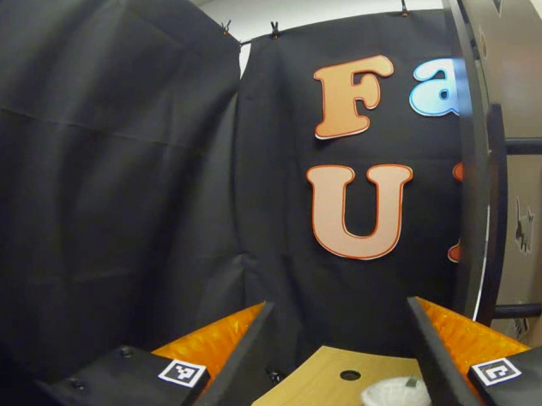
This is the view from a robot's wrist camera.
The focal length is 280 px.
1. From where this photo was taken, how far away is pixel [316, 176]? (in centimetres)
That's 81.6 centimetres.
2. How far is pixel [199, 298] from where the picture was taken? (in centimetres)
Roughly 74.0 centimetres.
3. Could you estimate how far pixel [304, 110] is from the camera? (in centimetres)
83.9 centimetres, roughly.
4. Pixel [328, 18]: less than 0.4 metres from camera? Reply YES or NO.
NO
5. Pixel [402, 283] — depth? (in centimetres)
Close to 69.0 centimetres.
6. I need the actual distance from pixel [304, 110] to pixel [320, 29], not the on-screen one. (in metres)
About 0.415 metres apart.
